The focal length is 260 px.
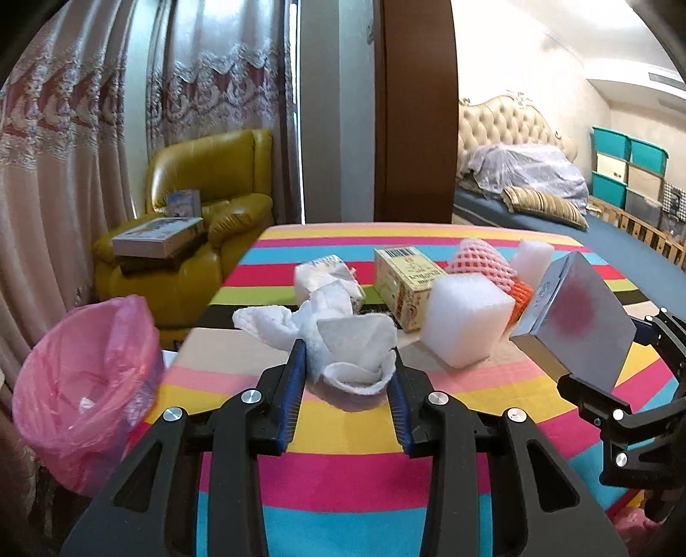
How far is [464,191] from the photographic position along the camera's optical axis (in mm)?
1694

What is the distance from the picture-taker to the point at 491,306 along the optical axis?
0.179 metres

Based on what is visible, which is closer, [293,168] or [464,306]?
[464,306]

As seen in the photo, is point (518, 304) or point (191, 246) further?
point (191, 246)

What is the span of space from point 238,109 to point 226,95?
0.490ft

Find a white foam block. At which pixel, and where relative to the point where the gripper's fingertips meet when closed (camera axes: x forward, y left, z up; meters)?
(467, 326), offset (0.047, -0.090, 0.003)

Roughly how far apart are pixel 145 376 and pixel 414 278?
26.6 cm

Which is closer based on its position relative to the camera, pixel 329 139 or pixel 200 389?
pixel 200 389

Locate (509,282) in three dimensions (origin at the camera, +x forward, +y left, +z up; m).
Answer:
(0.235, -0.169, 0.000)

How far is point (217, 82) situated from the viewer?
124.1 centimetres

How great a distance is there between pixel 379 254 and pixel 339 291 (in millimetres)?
166

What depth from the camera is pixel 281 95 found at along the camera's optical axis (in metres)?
1.350

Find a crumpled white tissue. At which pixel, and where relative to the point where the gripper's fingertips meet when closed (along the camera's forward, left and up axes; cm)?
[343, 343], offset (-2.7, 0.1, 1.0)

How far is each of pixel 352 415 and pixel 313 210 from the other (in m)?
1.552

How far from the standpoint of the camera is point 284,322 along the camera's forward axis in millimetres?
125

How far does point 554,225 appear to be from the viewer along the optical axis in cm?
108.6

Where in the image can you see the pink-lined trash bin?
(86, 386)

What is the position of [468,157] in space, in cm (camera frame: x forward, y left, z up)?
(161.9, -89.1, 91.3)

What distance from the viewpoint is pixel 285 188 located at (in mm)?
1663

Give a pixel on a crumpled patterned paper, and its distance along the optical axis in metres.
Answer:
(322, 274), 0.271 metres

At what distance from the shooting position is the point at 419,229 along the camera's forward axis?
52.2 centimetres

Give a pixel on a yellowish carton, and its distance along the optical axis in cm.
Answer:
(407, 279), 24.7 cm
